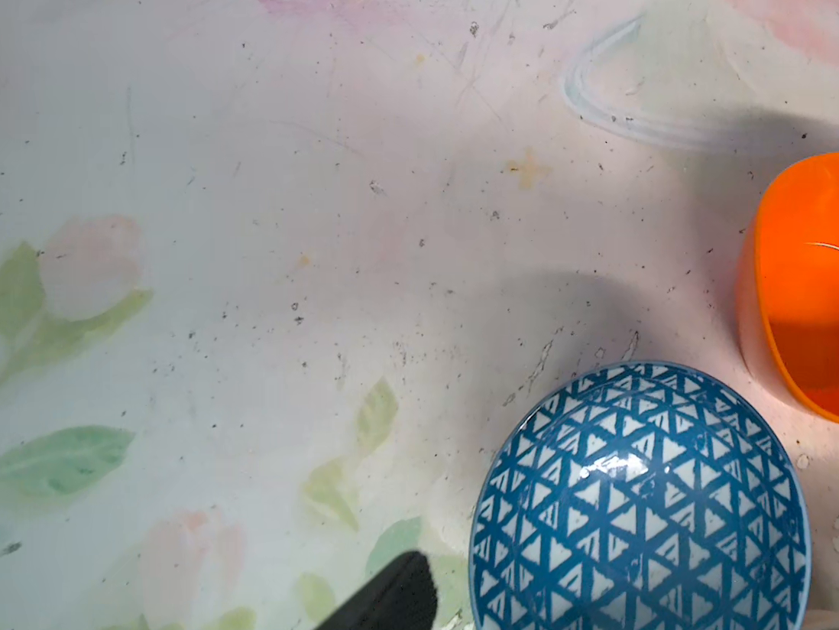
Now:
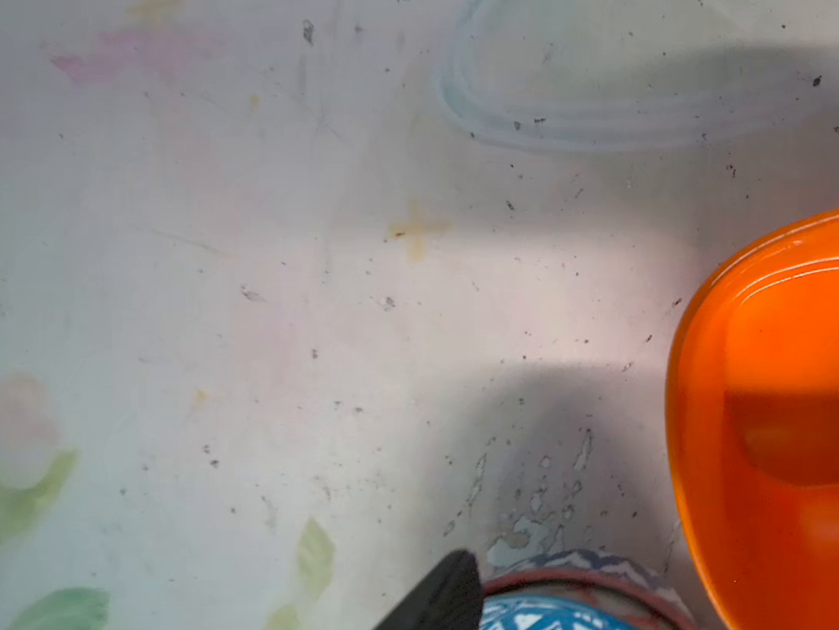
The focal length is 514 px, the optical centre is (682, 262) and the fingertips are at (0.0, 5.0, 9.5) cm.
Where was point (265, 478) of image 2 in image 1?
[346, 338]
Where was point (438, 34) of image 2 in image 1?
[568, 53]
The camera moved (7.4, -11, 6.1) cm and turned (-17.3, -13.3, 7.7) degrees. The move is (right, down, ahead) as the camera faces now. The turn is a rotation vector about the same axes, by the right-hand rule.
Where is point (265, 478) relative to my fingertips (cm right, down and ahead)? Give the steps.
In image 1: (346, 338)
Lens distortion: small
Corrected for the turn = (346, 338) rotated by (17.3, 13.3, -7.7) degrees = (500, 214)
Parallax in y = 214 − 478 = -264 px
Pixels from centre = 214 − 262 = -48 px
Depth = (focal length × move down − pixels from centre × move ahead) ÷ parallax = (514 × (-11) − (-48) × 6.1) ÷ (-264) = (-5654 − (-292.8)) ÷ (-264) = -5361.2 ÷ (-264) = 20.3 cm
Right of the camera ≈ -16.5 cm
Down from the camera ≈ 7.9 cm
Offset = (right, down, depth) − fingertips = (-16.5, 7.9, 20.3) − (0.0, 5.0, 9.5) = (-16.5, 2.9, 10.8) cm
Would closing now pinch that exact spot? no
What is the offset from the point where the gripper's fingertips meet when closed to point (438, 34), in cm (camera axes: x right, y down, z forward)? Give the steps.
In image 1: (568, 53)
Lens distortion: small
Corrected for the turn = (568, 53) rotated by (17.3, 13.3, -7.7) degrees = (638, -135)
Parallax in x = 638 − 438 = 200 px
Pixels from centre = 638 − 682 = -44 px
Depth = (focal length × move right − pixels from centre × move ahead) ÷ parallax = (514 × 7.4 − (-44) × 6.1) ÷ 200 = (3803.6 − (-268.4)) ÷ 200 = 4072 ÷ 200 = 20.4 cm
Right of the camera ≈ -9.7 cm
Down from the camera ≈ -8.5 cm
Offset = (right, down, depth) − fingertips = (-9.7, -8.5, 20.4) − (0.0, 5.0, 9.5) = (-9.7, -13.5, 10.9) cm
Would closing now pinch that exact spot? no
